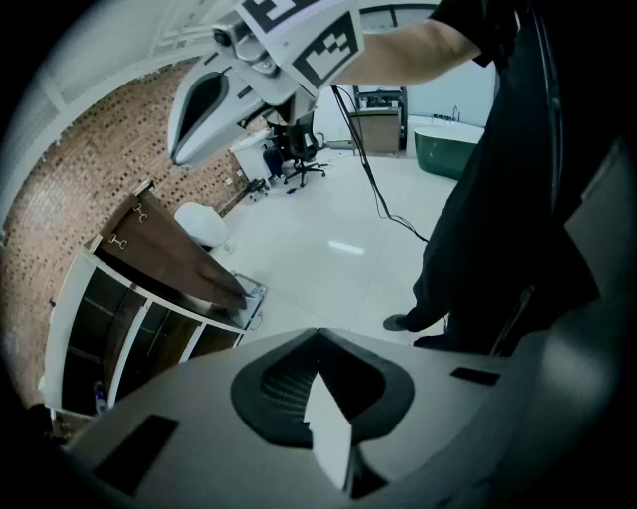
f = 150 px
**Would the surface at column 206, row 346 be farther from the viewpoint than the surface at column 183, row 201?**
no

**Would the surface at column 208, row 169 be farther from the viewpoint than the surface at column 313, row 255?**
yes

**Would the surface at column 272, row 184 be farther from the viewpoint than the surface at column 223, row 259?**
yes

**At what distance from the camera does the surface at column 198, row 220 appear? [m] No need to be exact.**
2.1 m

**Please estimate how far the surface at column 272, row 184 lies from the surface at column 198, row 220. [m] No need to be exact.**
2.2 m

